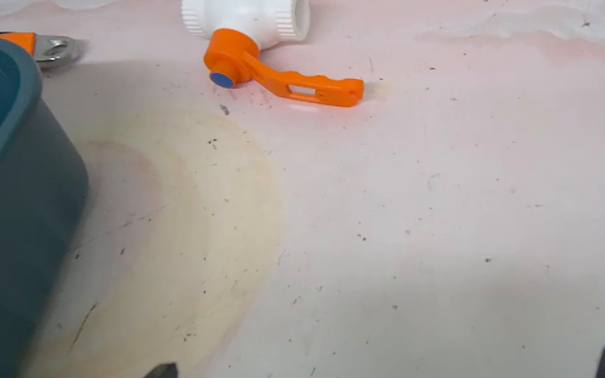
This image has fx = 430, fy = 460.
pixel column 550, row 263 vs pixel column 347, row 107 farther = Pixel column 347, row 107
camera range to pixel column 35, row 297 = 8 inches
pixel column 123, row 360 depth (from camera) = 7 inches
viewer distance to pixel column 488, row 51 = 10 inches
pixel column 229, row 57 range from camera = 10 inches
pixel column 477, row 142 z-depth = 8 inches
